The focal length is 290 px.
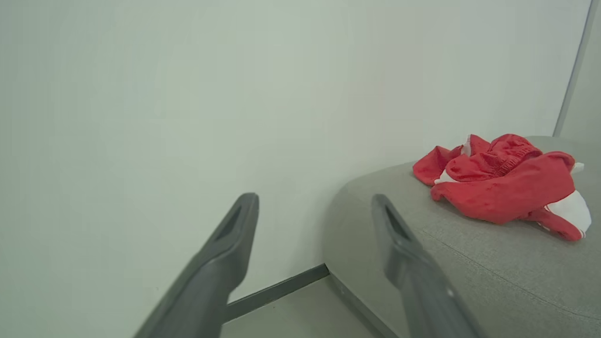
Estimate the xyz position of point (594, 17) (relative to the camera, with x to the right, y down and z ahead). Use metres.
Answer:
(1.211, -0.632, 1.104)

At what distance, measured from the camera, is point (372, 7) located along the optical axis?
2.093 feet

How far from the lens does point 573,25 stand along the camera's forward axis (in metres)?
1.17

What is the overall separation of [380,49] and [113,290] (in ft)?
2.54

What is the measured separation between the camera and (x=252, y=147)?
0.60 metres

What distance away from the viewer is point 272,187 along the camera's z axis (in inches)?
25.95

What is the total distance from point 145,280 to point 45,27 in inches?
18.00

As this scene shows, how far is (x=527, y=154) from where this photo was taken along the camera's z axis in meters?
0.49

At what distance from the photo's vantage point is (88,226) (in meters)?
0.49

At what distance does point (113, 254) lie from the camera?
521 millimetres

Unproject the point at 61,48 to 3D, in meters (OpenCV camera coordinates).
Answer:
(-0.331, -0.167, 0.405)

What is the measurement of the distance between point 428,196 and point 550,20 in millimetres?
1058

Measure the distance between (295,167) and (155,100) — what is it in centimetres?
31.5

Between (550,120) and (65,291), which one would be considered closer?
(65,291)

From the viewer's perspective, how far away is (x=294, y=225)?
730 mm

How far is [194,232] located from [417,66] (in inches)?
27.32

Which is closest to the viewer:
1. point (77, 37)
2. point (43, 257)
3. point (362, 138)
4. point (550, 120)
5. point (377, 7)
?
point (77, 37)

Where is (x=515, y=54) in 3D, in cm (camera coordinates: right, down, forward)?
(77.3, -41.4, 100.1)

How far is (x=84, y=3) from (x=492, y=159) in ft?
2.25

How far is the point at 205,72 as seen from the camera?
1.684 feet

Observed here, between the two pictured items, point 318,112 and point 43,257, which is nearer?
point 43,257

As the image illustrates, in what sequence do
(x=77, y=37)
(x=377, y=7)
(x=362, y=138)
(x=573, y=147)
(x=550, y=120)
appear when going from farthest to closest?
(x=550, y=120) → (x=573, y=147) → (x=362, y=138) → (x=377, y=7) → (x=77, y=37)

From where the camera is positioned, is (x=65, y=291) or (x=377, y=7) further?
(x=377, y=7)
